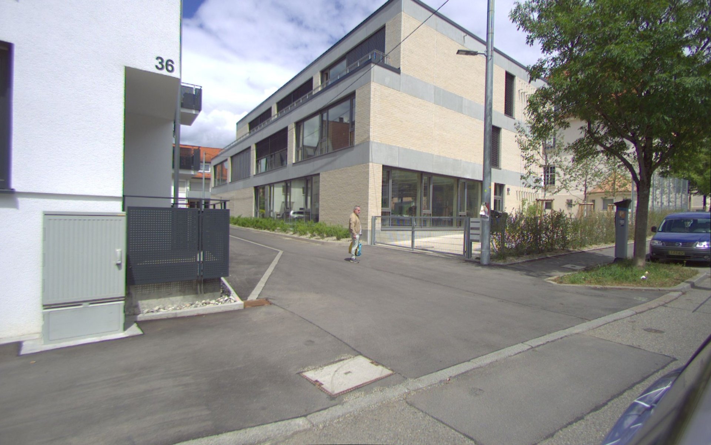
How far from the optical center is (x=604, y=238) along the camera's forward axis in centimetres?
1695

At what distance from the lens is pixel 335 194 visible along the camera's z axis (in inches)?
756

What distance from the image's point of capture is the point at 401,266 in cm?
1033

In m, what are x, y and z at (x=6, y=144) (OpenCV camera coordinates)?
(-3.91, -0.80, 4.18)

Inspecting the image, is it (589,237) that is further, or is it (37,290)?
(589,237)

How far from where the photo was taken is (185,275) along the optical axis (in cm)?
538

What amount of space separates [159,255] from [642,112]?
35.0 feet

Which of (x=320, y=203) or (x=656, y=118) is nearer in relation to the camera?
(x=656, y=118)

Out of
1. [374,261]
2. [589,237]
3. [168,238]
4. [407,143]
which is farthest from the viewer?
[407,143]

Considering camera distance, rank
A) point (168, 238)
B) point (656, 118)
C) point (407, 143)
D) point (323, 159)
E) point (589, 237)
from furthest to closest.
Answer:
point (323, 159) > point (407, 143) > point (589, 237) > point (656, 118) > point (168, 238)

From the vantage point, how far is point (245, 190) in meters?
33.4

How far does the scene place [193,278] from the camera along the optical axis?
5.44 meters

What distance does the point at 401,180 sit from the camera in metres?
24.3

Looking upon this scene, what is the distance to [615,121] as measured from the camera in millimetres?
11085

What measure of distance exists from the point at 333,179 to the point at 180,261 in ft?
47.8

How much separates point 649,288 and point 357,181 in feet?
39.1

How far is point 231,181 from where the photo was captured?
37.8 metres

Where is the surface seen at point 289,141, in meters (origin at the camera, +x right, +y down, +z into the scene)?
(-4.11, -4.94, 24.67)

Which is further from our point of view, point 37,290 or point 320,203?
point 320,203

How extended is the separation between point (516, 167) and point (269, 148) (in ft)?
59.2

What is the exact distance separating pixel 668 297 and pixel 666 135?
5477 mm

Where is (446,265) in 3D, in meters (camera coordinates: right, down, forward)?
(2.70, 1.29, 10.44)

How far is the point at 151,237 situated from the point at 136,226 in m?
0.23
